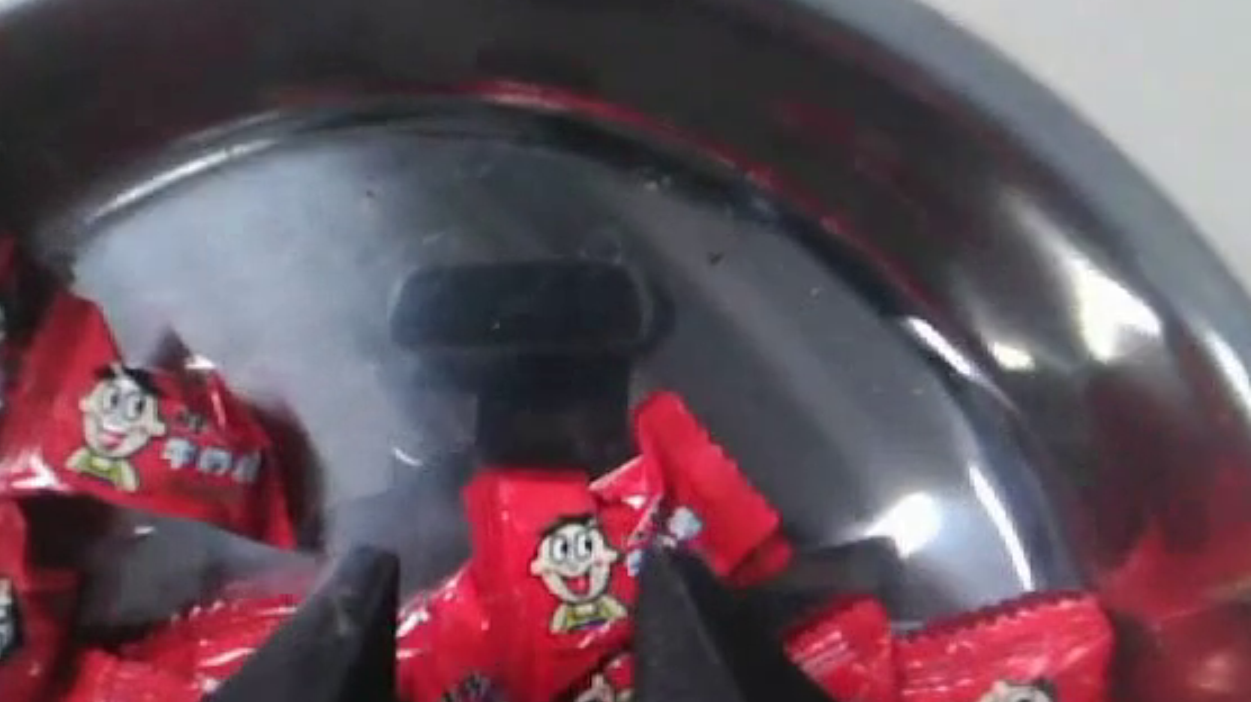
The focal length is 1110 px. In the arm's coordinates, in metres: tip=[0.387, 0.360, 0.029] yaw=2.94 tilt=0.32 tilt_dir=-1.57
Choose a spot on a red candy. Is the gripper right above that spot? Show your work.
Red candy: at (568, 559)
Where the gripper would land: (532, 562)
Offset right in the picture ≈ 0.005 m
Offset up in the picture ≈ 0.000 m
Picture right, in the arm's axes = (cos(yaw), sin(yaw)) = (cos(2.94), sin(2.94)) = (-0.980, 0.200)
Picture up, in the arm's axes = (-sin(yaw), cos(yaw)) = (-0.200, -0.980)
Move = offset right * picture right + offset up * picture up = 0.005 * (-0.980, 0.200) + 0.000 * (-0.200, -0.980) = (-0.005, 0.001) m
Target = tip + move = (0.387, 0.360) + (-0.005, 0.001) = (0.382, 0.361) m
Distance to move = sqrt((-0.005)^2 + 0.001^2) = 0.005 m
Lined up (within 0.02 m)? 0.005 < 0.02, so yes
